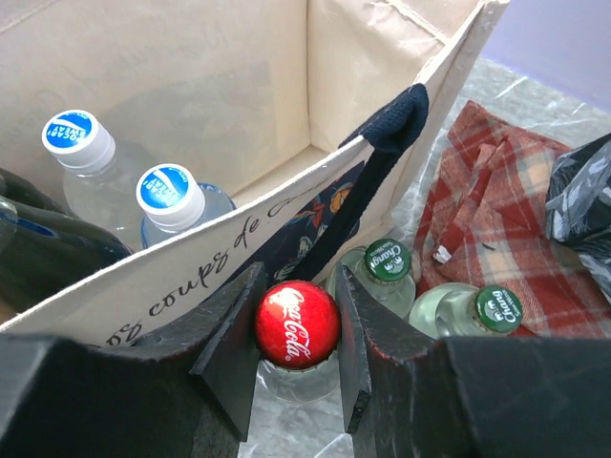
Prompt: In the actual world, the red-capped cola bottle near (297, 328) is how far from the spot at pixel (92, 65) (cm)? Just the number.
Response: 23

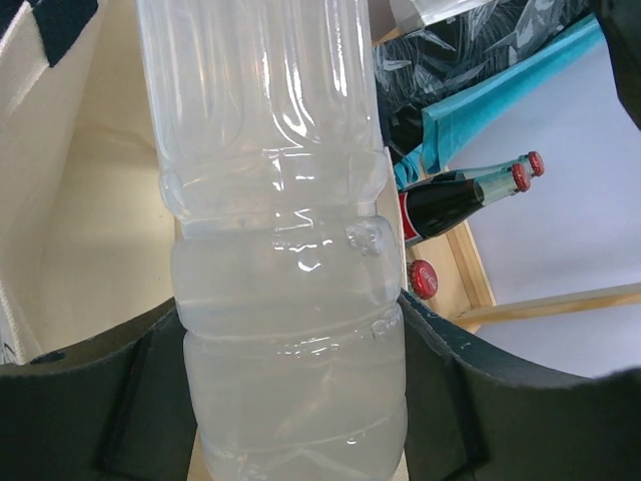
Prompt: In the actual world, the spot at pixel (421, 53) is how far from the spot at pixel (296, 451) (cm)? Just the number.
Response: 43

